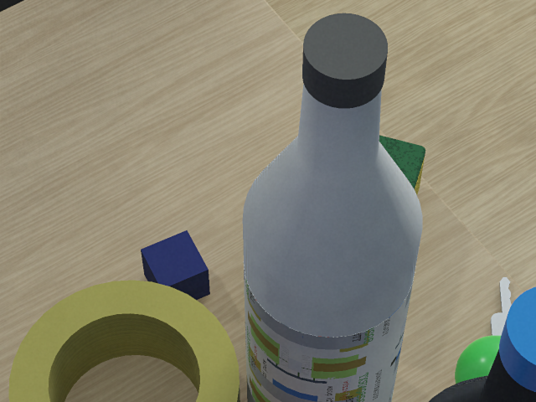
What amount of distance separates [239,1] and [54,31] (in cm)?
11.8

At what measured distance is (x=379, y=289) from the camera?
0.581 metres

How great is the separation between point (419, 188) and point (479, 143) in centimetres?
100.1

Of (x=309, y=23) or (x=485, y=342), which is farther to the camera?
(x=309, y=23)

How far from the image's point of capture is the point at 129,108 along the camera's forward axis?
857 millimetres

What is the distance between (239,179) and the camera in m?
0.829

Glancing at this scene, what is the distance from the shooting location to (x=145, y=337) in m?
0.749

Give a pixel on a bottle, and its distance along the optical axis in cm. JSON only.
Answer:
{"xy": [331, 235], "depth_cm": 55.9}

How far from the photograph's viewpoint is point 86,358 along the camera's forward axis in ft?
2.463

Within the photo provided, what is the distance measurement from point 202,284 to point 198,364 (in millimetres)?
71

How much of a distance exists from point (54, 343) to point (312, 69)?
0.281m

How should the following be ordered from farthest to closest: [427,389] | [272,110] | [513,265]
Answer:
[513,265]
[272,110]
[427,389]

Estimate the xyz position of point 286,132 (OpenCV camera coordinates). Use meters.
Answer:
(0.011, -0.041, 0.848)

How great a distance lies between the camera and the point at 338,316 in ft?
1.937

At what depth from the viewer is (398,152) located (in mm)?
791

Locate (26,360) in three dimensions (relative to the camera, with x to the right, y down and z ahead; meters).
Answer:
(-0.122, 0.080, 0.713)

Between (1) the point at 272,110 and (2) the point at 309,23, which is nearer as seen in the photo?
(1) the point at 272,110

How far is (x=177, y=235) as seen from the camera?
30.55 inches
